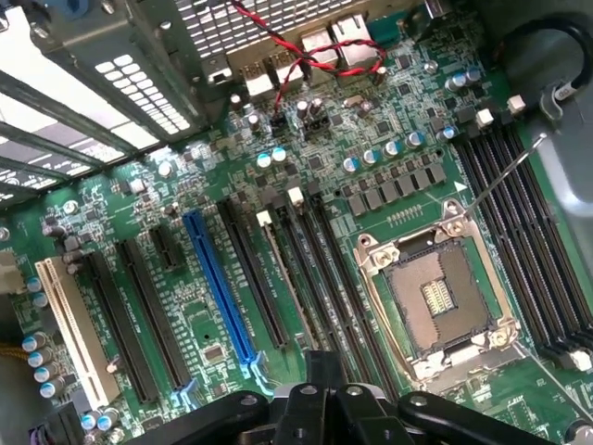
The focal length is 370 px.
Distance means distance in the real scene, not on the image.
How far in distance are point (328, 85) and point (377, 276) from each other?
0.118 m

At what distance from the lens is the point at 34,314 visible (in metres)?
0.208

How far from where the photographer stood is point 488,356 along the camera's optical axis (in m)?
0.208

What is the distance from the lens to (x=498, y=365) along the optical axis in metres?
0.202

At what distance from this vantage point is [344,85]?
21.8 cm

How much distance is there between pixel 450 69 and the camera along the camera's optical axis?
22.1 cm

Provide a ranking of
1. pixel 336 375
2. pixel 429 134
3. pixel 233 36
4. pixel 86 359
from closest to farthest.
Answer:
pixel 336 375 < pixel 233 36 < pixel 86 359 < pixel 429 134

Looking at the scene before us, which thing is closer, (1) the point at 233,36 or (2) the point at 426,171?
(1) the point at 233,36

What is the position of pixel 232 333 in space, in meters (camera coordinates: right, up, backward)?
(-0.035, -0.059, -0.203)

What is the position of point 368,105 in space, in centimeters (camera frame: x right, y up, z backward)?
(4.1, 6.9, -20.6)

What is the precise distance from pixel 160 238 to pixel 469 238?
0.181 metres

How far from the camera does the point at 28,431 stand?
0.604 feet

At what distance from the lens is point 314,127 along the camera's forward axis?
20.9 centimetres

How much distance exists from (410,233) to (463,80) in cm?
9.5

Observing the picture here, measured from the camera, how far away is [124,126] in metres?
0.174

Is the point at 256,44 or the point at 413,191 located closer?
the point at 256,44

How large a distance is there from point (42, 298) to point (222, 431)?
0.170 m
